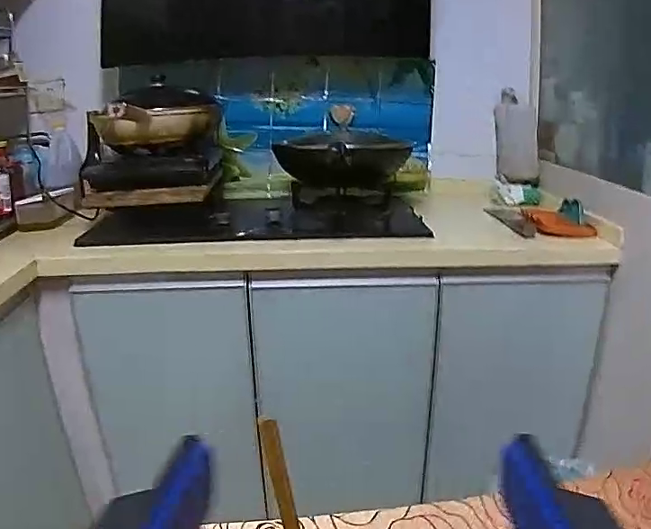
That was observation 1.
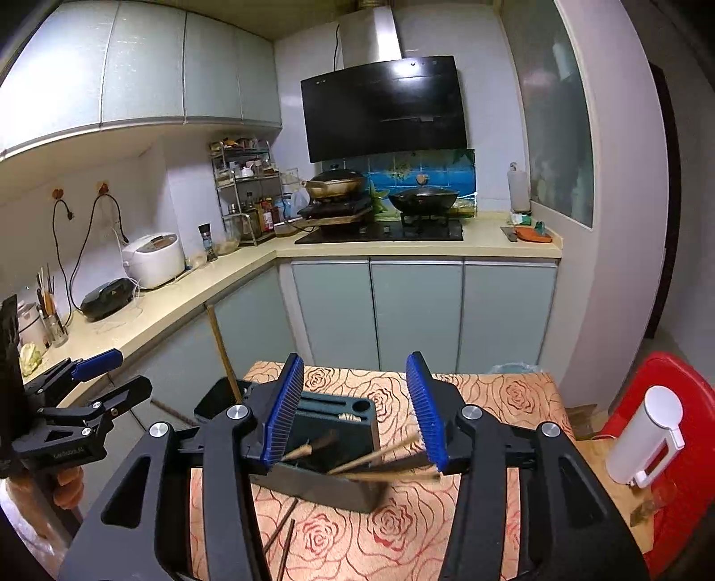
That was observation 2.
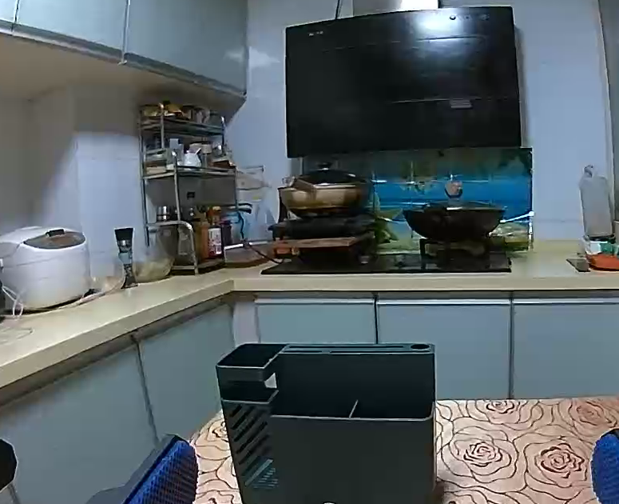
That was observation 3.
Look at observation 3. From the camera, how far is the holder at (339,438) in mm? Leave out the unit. 434
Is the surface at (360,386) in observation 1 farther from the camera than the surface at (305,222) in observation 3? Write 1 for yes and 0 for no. 0
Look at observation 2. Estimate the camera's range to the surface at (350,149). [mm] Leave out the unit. 1306
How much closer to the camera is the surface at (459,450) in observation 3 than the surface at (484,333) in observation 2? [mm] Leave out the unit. 485
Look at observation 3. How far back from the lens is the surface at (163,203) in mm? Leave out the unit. 1693
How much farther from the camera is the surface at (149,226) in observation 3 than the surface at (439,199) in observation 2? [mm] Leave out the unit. 619
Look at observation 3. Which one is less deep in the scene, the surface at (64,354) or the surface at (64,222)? surface at (64,354)
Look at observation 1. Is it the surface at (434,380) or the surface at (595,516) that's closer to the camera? surface at (595,516)
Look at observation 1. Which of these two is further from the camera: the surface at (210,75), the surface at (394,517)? surface at (210,75)
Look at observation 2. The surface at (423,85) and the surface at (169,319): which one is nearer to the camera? surface at (169,319)
